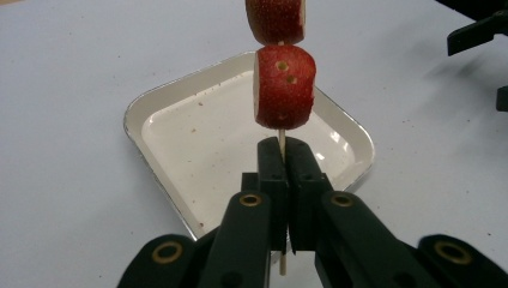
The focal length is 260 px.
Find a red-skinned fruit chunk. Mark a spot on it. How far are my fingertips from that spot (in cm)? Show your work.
Where the fingertips would meet: at (276, 161), depth ≈ 11.4 cm
Red-skinned fruit chunk: at (284, 65), depth ≈ 8.4 cm
Ahead = object depth - fingertip depth = 8.4 - 11.4 = -3.0 cm
Right of the fingertips ≈ 0.0 cm
Down from the fingertips ≈ -3.3 cm
Straight-line distance = √(ahead² + right² + down²) = √((-3.0)² + 0.0² + (-3.3)²) = 4.5 cm
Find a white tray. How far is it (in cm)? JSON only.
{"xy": [194, 132], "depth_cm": 20.5}
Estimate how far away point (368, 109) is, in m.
0.247
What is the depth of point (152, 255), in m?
0.055
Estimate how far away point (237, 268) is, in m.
0.049
